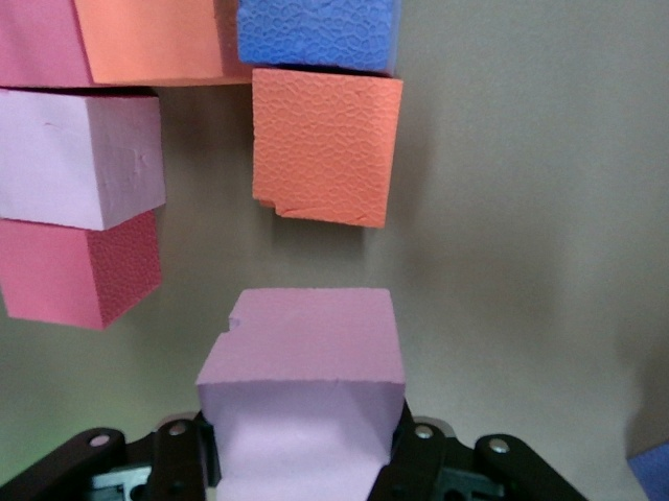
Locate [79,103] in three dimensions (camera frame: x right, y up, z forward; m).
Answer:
(-0.115, 0.068, 0.179)

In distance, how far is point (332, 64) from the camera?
0.505 ft

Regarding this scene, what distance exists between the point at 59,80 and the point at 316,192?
0.404 feet

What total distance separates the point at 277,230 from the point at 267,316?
0.11 meters

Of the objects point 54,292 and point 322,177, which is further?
point 54,292

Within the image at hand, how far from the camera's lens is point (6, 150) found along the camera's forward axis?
0.19 meters

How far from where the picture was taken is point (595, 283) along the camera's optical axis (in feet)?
0.75

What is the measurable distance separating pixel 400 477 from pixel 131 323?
26.1 centimetres

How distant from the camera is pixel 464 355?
0.848 ft

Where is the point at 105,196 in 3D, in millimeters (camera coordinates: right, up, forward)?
(-116, 29, 201)

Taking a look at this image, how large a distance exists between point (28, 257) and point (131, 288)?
5.3 centimetres

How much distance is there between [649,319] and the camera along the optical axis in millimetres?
231

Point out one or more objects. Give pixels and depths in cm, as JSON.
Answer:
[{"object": "orange block", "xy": [326, 145], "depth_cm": 16.5}, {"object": "pale pink block", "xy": [302, 365], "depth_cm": 11.8}, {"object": "purple block", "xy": [314, 31], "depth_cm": 14.9}]

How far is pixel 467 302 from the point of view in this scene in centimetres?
24.4

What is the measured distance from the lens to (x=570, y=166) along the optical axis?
207 millimetres

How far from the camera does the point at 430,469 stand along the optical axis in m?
0.10

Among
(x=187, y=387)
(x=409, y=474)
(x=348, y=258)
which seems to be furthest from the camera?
(x=187, y=387)

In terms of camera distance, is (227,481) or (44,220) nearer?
(227,481)
